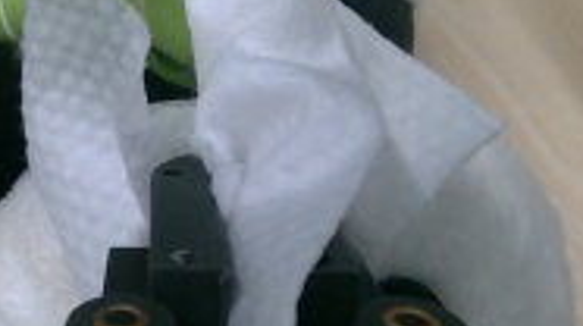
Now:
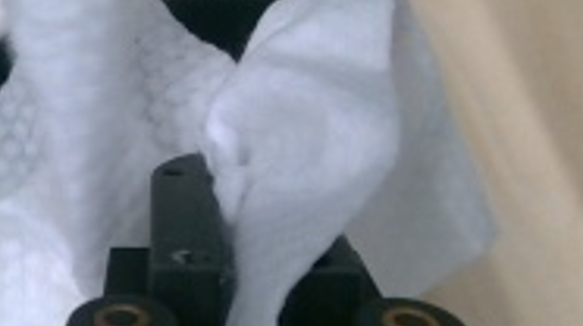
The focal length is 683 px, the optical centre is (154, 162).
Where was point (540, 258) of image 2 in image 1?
out of view
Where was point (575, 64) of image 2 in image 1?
out of view
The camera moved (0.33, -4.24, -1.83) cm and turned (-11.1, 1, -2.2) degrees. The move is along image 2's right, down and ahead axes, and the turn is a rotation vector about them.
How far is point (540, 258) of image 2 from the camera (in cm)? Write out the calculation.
In image 1: out of view, so can't triangulate
Depth by eye: about 22.4 cm
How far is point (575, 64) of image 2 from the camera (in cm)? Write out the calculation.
In image 1: out of view, so can't triangulate
Depth by eye: about 23.9 cm
